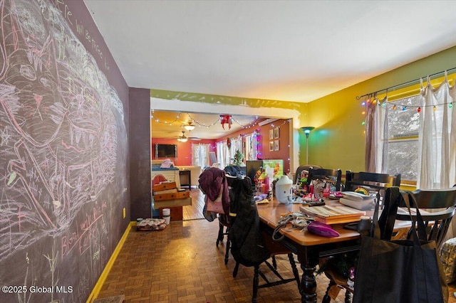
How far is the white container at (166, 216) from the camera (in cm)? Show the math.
Endpoints: (166, 208), (166, 224)
True span ≈ 30.2 cm
Apparent span = 224 - 208 = 16 px
Focal length ≈ 200 px
Depth = focal length × true span / apparent span = 200 × 30.2 / 16 = 377.5 cm
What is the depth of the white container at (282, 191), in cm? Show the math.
Endpoints: (284, 174), (284, 203)
True span ≈ 26.0 cm
Apparent span = 203 - 174 = 29 px
Depth = focal length × true span / apparent span = 200 × 26.0 / 29 = 179.3 cm
